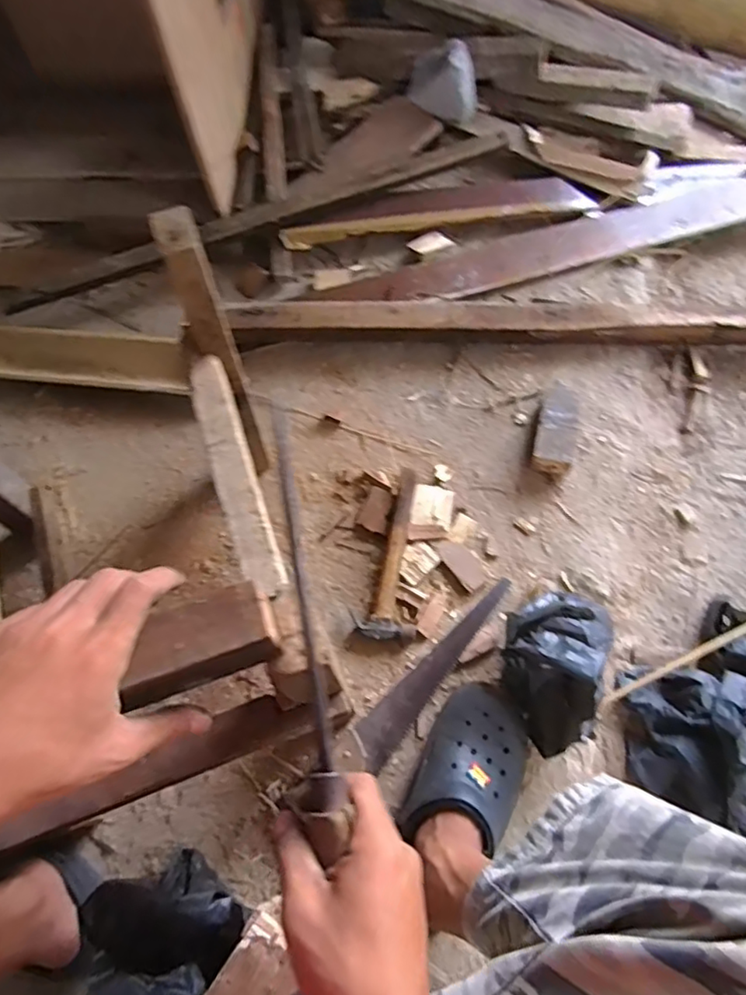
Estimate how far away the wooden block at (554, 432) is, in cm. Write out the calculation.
Endpoints: (563, 385), (549, 477)
Physical size ≈ 14.5 cm
Size in pixels = √((563 - 549)² + (477 - 385)²) = 93 px
Focal length ≈ 590 px
Distance from the camera = focal length × physical size / size in pixels = 590 × 14.5 / 93 = 92.0 cm
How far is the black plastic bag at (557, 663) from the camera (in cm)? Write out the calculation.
Endpoints: (573, 593), (541, 756)
Physical size ≈ 20.4 cm
Size in pixels = √((573 - 541)² + (756 - 593)²) = 166 px
Distance from the camera = focal length × physical size / size in pixels = 590 × 20.4 / 166 = 72.5 cm
